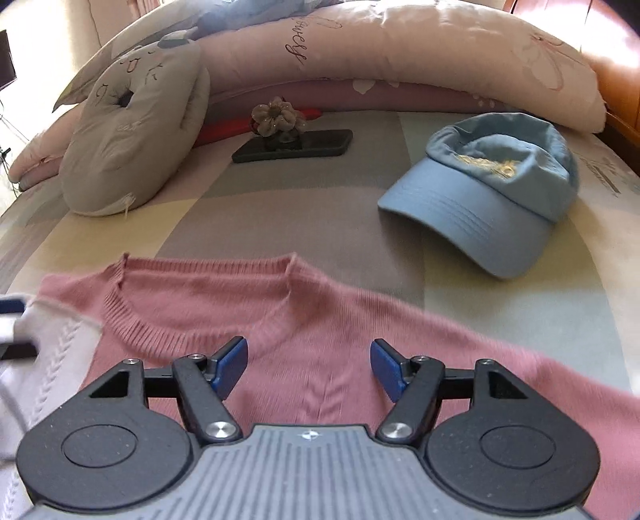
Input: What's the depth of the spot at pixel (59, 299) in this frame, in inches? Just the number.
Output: 10
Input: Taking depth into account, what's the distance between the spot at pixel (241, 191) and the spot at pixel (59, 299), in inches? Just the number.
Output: 10
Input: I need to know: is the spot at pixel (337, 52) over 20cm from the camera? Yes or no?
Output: yes
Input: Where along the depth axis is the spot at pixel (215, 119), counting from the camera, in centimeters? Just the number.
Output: 48
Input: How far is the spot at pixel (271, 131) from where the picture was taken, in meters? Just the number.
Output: 0.36
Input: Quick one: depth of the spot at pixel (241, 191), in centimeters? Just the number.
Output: 32
